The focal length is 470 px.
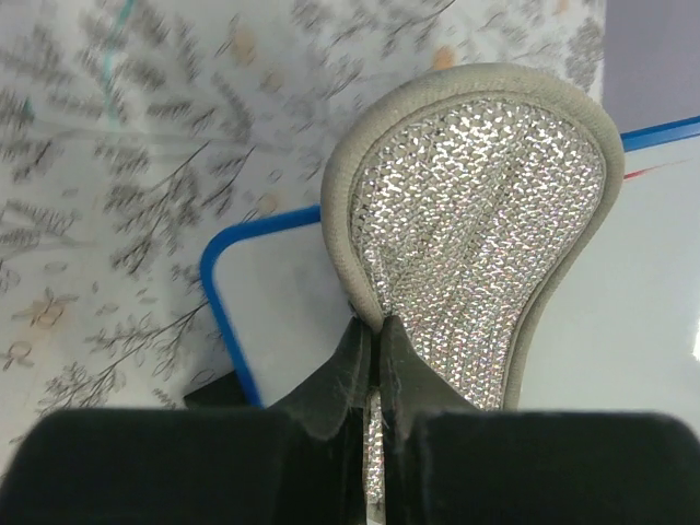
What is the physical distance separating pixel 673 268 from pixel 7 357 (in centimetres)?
24.1

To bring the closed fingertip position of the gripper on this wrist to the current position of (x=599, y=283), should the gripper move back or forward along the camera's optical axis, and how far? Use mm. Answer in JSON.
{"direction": "forward", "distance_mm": 25}

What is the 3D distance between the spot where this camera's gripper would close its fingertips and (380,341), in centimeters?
2.5

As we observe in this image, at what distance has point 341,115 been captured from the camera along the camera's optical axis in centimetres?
23.9

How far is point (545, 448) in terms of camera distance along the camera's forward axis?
0.032 m

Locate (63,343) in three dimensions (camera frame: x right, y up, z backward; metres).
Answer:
(-0.104, -0.030, -0.178)

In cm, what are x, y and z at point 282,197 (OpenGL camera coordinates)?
(-3.1, 3.1, -22.5)

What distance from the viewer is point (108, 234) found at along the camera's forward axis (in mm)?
182

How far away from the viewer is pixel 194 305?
206mm

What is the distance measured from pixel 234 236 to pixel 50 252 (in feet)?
0.207

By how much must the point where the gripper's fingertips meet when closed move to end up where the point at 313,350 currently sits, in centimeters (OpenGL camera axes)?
(-2.3, -1.6, -4.4)

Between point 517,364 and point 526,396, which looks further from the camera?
point 526,396

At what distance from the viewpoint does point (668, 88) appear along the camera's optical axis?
1.370 feet

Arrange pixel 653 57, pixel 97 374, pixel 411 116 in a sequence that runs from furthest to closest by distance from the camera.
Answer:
pixel 653 57, pixel 97 374, pixel 411 116

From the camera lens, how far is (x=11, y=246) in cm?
16.5

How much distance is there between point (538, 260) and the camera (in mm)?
143

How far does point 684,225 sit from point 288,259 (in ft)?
0.473

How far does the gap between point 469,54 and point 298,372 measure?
22.1 centimetres

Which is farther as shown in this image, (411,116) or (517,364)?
(517,364)

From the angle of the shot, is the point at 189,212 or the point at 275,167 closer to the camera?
the point at 189,212

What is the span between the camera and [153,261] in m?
0.193

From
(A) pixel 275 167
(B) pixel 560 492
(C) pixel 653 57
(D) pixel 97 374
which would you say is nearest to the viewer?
(B) pixel 560 492

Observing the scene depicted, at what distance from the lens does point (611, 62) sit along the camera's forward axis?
16.26 inches

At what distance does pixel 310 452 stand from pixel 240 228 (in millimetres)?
146

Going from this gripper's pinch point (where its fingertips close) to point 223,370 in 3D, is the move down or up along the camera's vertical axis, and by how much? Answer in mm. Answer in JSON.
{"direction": "down", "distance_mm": 29}

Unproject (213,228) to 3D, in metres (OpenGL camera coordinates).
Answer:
(-0.058, 0.015, -0.207)

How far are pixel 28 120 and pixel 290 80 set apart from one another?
0.104 metres
